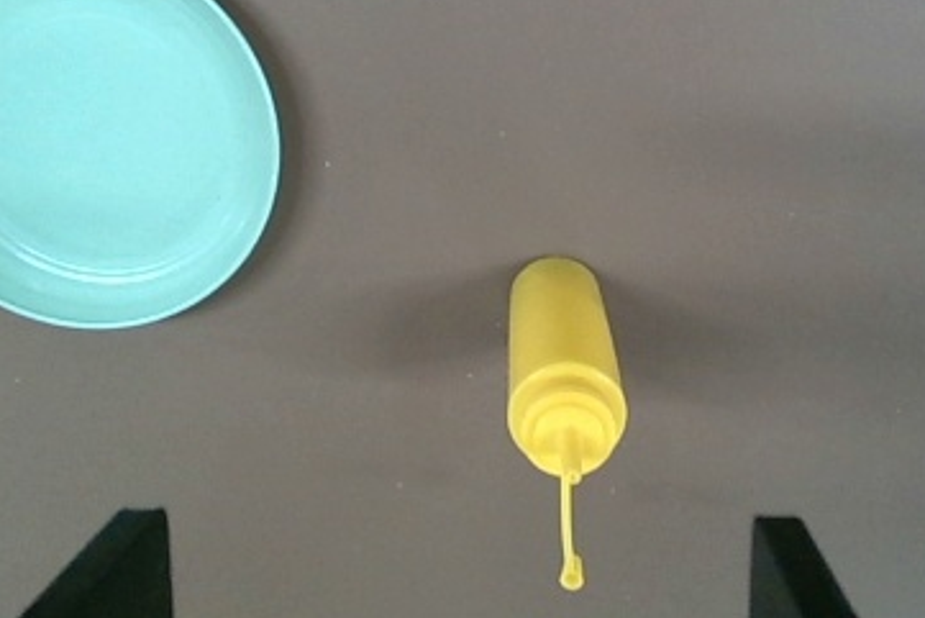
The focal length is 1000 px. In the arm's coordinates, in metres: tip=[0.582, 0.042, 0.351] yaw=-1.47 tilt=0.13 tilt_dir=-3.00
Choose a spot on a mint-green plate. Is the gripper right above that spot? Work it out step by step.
Mint-green plate: at (75, 129)
Spot straight below the gripper: (501, 128)
Error right in the picture ≈ -0.215 m
Error up in the picture ≈ 0.003 m
Picture right, in the arm's axes = (cos(yaw), sin(yaw)) = (cos(-1.47), sin(-1.47)) = (0.101, -0.995)
Picture up, in the arm's axes = (-sin(yaw), cos(yaw)) = (0.995, 0.101)
Move = error right × picture right + error up × picture up = -0.215 × (0.101, -0.995) + 0.003 × (0.995, 0.101) = (-0.019, 0.214) m
Target = tip + move = (0.582, 0.042) + (-0.019, 0.214) = (0.563, 0.256) m
Length of the move = √((-0.019)² + 0.214²) = 0.215 m
Lined up (within 0.02 m)? 0.215 ≥ 0.02, so no
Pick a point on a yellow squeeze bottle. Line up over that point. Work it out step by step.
Yellow squeeze bottle: at (564, 370)
Spot straight below the gripper: (501, 128)
Error right in the picture ≈ 0.026 m
Error up in the picture ≈ -0.072 m
Picture right, in the arm's axes = (cos(yaw), sin(yaw)) = (cos(-1.47), sin(-1.47)) = (0.101, -0.995)
Picture up, in the arm's axes = (-sin(yaw), cos(yaw)) = (0.995, 0.101)
Move = error right × picture right + error up × picture up = 0.026 × (0.101, -0.995) + (-0.072) × (0.995, 0.101) = (-0.069, -0.033) m
Target = tip + move = (0.582, 0.042) + (-0.069, -0.033) = (0.513, 0.009) m
Length of the move = √((-0.069)² + (-0.033)²) = 0.076 m
Lined up before moving (within 0.02 m)? 0.076 ≥ 0.02, so no
